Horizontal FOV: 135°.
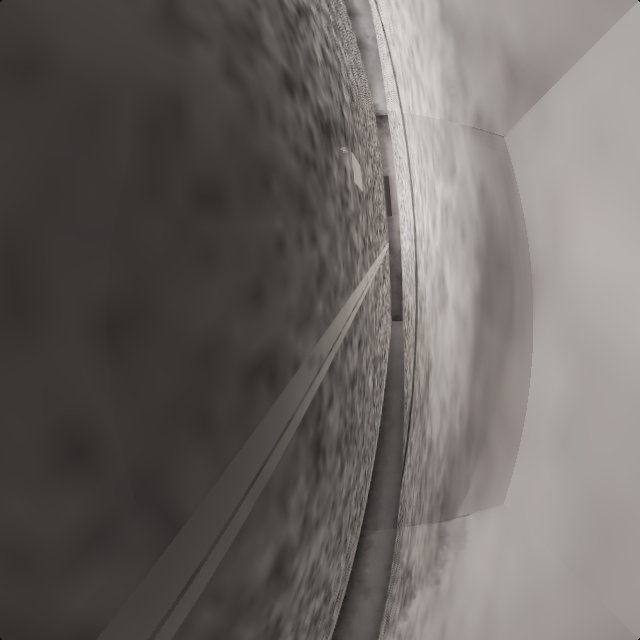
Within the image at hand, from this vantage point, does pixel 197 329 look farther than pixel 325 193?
No

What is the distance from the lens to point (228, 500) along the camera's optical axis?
0.121 metres

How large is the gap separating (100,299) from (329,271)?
0.284 m

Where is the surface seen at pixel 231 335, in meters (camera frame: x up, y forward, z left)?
(-0.008, 0.136, 0.046)

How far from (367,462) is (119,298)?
97.2 centimetres

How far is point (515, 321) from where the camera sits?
103mm

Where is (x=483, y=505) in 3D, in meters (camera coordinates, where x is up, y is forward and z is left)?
(-0.104, 0.108, -0.092)

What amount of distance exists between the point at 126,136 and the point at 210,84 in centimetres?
6.9

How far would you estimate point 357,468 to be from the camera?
0.615 metres

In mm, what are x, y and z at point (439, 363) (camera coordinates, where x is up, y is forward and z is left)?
(-58, 333, -158)

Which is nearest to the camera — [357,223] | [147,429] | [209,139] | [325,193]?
[147,429]

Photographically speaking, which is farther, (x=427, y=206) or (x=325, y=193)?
(x=427, y=206)

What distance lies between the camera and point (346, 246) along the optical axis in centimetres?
44.2

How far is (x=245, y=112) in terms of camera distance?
132mm

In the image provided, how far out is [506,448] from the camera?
0.321 feet

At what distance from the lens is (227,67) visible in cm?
10.5

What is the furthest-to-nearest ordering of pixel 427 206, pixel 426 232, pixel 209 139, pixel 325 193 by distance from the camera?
pixel 426 232 → pixel 427 206 → pixel 325 193 → pixel 209 139

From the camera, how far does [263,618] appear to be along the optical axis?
127 millimetres

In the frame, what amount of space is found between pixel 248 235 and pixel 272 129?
0.098 m

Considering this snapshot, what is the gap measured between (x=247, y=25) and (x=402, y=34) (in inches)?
13.19

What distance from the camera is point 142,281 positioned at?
0.081 metres

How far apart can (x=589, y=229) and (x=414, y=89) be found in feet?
1.408
